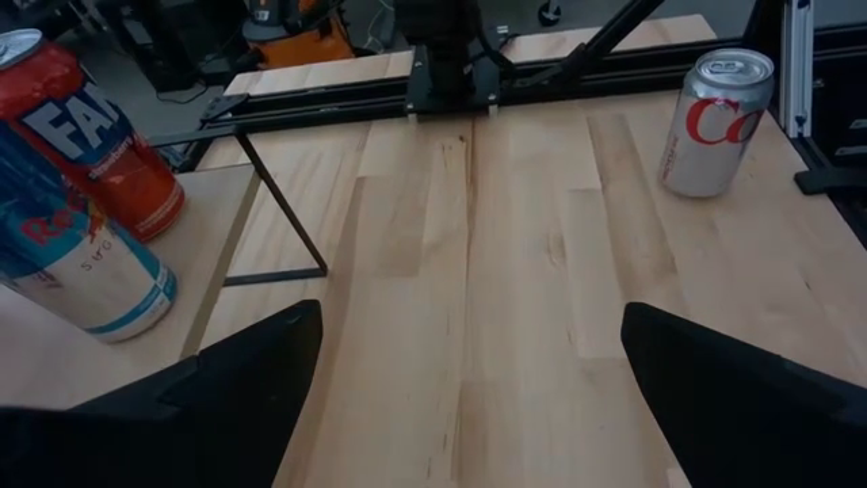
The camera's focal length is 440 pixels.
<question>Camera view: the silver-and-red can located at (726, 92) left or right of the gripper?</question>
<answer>For the silver-and-red can located at (726, 92), it's right.</answer>
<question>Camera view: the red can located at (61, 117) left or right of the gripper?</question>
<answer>For the red can located at (61, 117), it's left.</answer>
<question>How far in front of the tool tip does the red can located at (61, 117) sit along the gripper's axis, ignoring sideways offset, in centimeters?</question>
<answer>Approx. 14.0 cm.</answer>
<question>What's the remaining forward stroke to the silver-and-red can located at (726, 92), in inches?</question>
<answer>10.5 in or so.</answer>
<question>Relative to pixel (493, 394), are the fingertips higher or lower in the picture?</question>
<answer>In the picture, the fingertips appear higher than pixel (493, 394).</answer>
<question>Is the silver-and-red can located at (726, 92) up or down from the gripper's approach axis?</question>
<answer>Shift up.</answer>
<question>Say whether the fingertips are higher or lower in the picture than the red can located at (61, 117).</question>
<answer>In the picture, the fingertips appear lower than the red can located at (61, 117).</answer>
